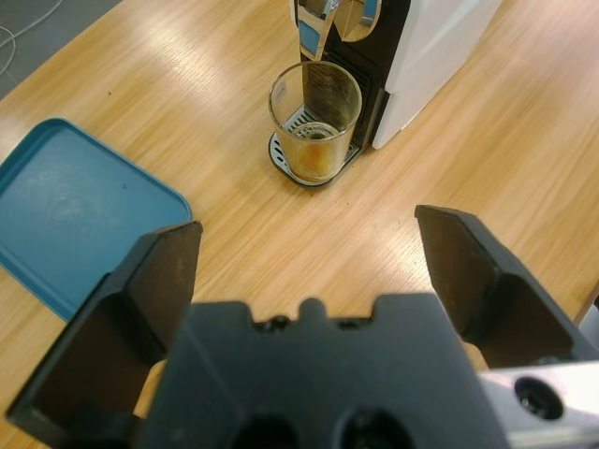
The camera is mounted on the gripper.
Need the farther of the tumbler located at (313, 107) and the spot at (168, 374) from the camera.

The tumbler located at (313, 107).

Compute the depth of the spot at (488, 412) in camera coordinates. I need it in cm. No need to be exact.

4 centimeters.

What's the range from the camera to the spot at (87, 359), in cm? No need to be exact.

6 centimeters.

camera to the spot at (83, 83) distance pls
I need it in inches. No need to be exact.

14 inches.

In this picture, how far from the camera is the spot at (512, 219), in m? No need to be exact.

0.31 meters.

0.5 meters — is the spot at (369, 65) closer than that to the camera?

Yes.

